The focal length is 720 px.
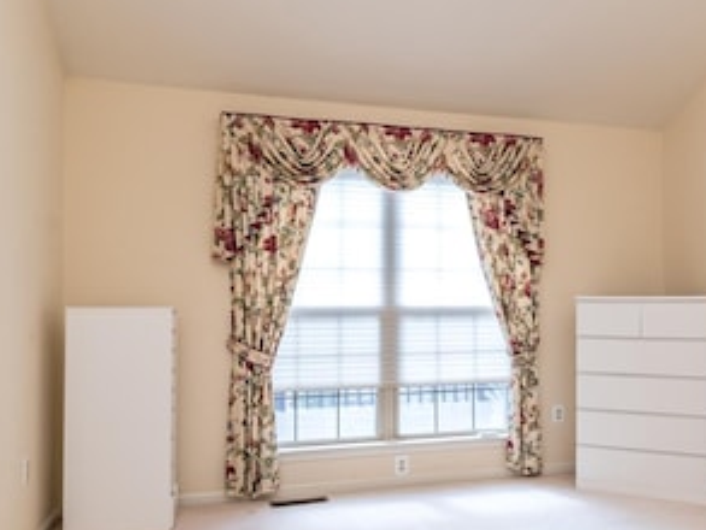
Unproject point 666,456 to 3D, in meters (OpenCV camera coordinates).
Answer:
(1.80, 1.10, 3.93)

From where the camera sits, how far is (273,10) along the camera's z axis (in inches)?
149

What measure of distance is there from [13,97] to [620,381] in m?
3.37

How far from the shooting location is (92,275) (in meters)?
4.22

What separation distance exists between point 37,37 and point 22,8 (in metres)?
0.28

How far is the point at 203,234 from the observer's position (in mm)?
4329

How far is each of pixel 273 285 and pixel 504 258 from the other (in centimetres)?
146

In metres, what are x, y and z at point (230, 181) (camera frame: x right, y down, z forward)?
(-0.68, -0.47, 4.29)

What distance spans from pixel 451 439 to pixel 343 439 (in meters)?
0.70

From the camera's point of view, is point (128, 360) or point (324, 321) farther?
point (324, 321)

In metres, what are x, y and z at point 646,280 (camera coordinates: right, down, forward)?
(2.07, 0.11, 4.86)

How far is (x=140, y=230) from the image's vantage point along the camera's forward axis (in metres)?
4.27

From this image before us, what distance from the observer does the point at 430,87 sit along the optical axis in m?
4.38

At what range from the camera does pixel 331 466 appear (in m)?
4.39

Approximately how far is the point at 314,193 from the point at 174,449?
5.38 ft

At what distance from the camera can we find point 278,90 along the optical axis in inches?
173

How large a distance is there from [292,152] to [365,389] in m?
1.51

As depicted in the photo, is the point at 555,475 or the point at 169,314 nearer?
the point at 169,314

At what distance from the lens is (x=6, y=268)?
10.1ft

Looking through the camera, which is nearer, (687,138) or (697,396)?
(697,396)

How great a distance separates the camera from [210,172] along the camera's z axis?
4.35 metres
